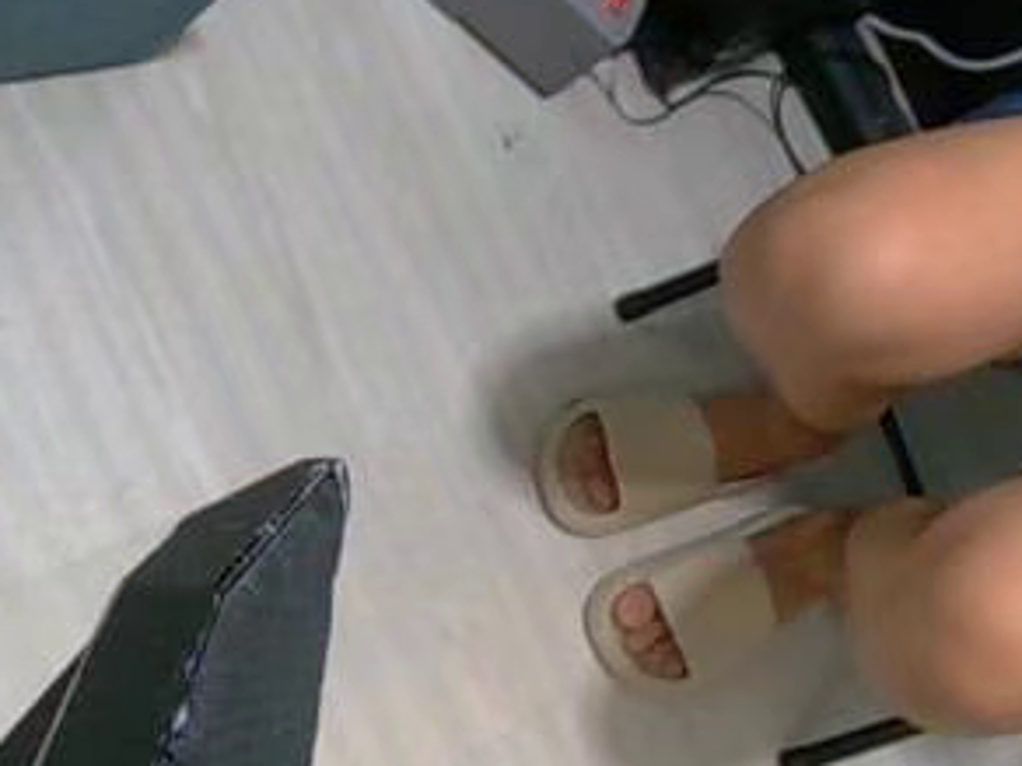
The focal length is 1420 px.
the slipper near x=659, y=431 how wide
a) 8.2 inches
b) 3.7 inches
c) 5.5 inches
c
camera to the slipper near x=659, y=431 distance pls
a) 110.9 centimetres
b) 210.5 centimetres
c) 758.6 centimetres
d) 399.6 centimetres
a
